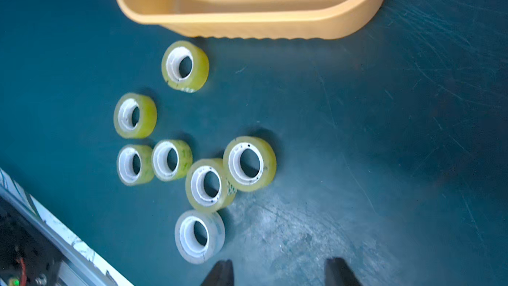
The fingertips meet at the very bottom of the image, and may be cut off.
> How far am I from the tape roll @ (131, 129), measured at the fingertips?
25.6cm
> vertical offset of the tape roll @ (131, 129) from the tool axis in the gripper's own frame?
down 2.6cm
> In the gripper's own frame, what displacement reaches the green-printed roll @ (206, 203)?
left 6.5cm; down 6.7cm; forward 12.5cm
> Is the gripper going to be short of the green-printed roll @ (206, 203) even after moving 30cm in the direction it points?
no
